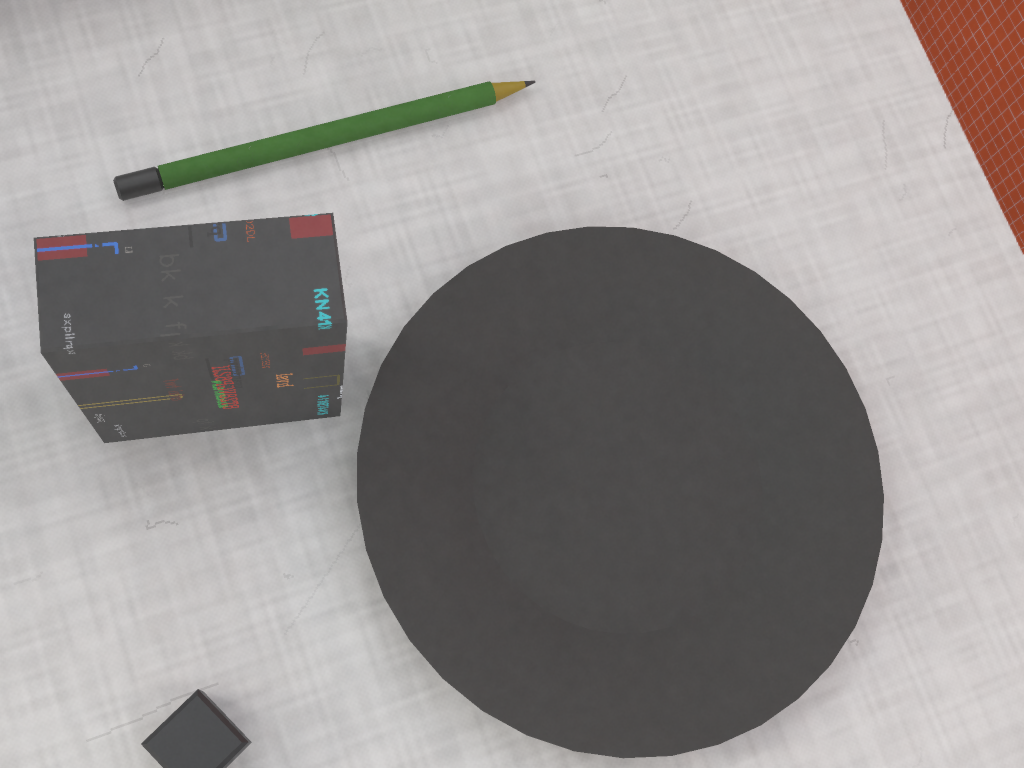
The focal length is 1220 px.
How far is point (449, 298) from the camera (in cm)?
39.1
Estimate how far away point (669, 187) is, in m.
0.431
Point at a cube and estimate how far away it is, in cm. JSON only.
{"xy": [196, 736], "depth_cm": 33.7}
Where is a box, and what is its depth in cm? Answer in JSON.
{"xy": [195, 324], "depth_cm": 29.5}
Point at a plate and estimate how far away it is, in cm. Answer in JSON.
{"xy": [620, 492], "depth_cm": 39.2}
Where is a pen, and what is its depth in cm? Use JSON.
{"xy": [312, 138], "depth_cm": 40.7}
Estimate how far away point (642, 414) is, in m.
0.401
